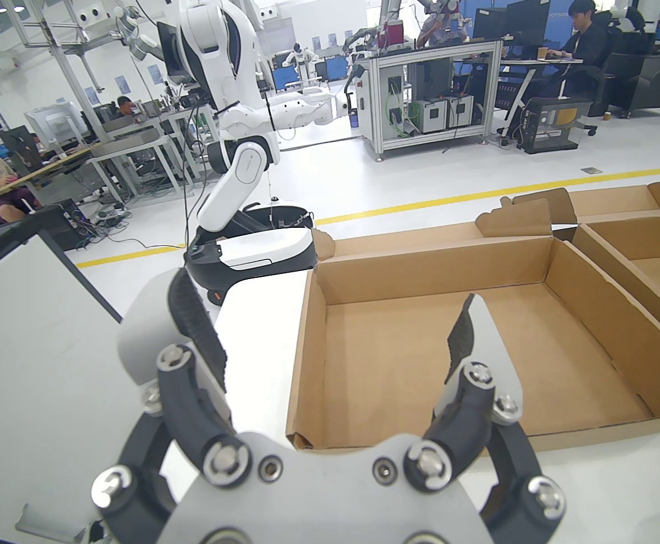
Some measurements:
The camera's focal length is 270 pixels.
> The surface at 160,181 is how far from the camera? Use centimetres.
The depth is 369.5 centimetres.
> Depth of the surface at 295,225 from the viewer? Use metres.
1.536 metres or so.
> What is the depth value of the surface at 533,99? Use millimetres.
Around 2361 millimetres.
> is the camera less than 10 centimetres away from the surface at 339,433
No.
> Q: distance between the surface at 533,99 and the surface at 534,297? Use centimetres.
~301.9 centimetres
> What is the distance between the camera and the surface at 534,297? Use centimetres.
Somewhere near 33.7 centimetres.
